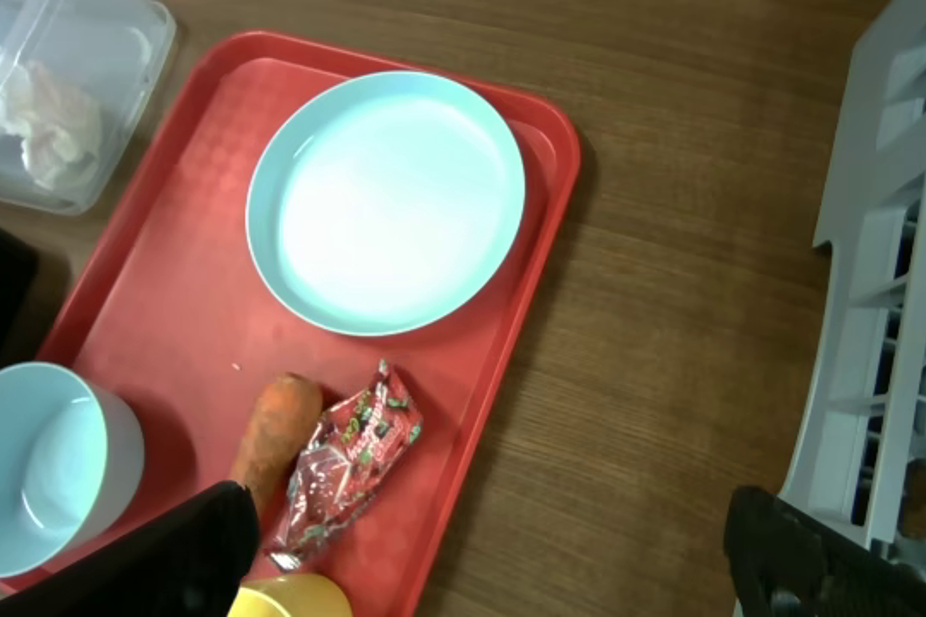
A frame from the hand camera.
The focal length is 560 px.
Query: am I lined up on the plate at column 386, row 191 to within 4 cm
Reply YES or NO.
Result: NO
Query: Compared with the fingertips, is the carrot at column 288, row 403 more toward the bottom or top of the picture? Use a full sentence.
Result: The carrot at column 288, row 403 is closer to the top edge than the fingertips.
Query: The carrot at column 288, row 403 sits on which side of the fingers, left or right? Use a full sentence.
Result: Compared with the jaws, the carrot at column 288, row 403 is off to the left.
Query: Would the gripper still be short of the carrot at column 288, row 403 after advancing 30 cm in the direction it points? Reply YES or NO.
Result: NO
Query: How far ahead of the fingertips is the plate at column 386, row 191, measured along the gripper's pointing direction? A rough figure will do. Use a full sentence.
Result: The forward distance from the fingertips along the gripper's pointing direction to the plate at column 386, row 191 is 30 cm.
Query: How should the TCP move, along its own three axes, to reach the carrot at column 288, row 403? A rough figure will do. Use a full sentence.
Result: In the end effector's own frame, reaching the carrot at column 288, row 403 takes a move of 11 cm left, 11 cm down and 19 cm forward.
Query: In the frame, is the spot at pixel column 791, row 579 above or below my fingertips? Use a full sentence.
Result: The spot at pixel column 791, row 579 appears below the fingertips in the frame.
